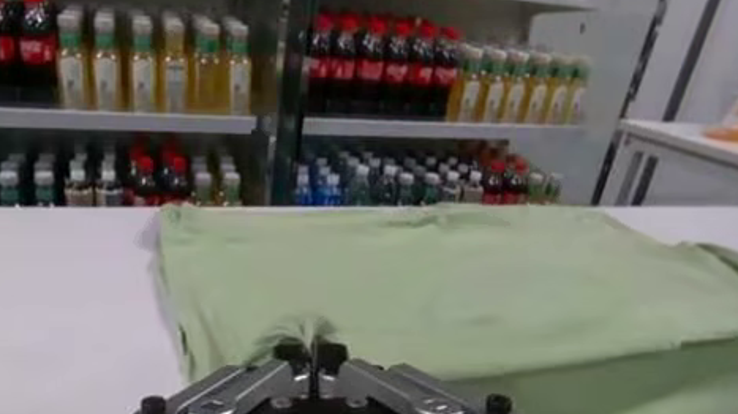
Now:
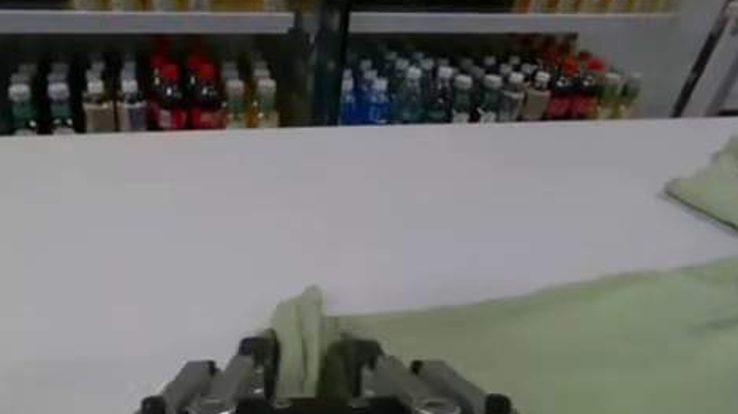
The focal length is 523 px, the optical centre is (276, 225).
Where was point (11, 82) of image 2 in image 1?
[1, 169]
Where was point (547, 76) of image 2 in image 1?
[479, 175]
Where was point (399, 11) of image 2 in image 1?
[346, 118]
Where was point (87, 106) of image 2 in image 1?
[69, 192]
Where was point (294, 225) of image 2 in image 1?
[229, 273]
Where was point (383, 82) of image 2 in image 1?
[335, 177]
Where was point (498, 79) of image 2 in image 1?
[437, 177]
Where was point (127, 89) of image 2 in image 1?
[106, 177]
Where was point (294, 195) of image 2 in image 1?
[232, 253]
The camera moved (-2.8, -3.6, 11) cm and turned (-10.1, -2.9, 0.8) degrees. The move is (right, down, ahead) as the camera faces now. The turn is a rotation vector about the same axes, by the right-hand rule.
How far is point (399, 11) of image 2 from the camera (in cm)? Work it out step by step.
In image 1: (346, 118)
Lens distortion: small
Without the rotation = (346, 118) rotated by (10.1, 2.9, -0.8) degrees = (376, 15)
Parallax in x = 376 - 399 = -23 px
Pixels from centre = 376 - 276 = 100 px
Depth = (focal length * move right - pixels from centre * move ahead) / parallax = (523 * (-2.8) - 100 * 11) / (-23) = (-1464.4 - 1100) / (-23) = -2564.4 / (-23) = 111.5 cm
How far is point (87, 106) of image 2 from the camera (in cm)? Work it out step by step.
In image 1: (69, 192)
Lens distortion: small
Without the rotation = (69, 192) rotated by (10.1, 2.9, -0.8) degrees = (93, 102)
Parallax in x = 93 - 87 = 6 px, too small to triangulate
Estimated depth ≈ 106.3 cm
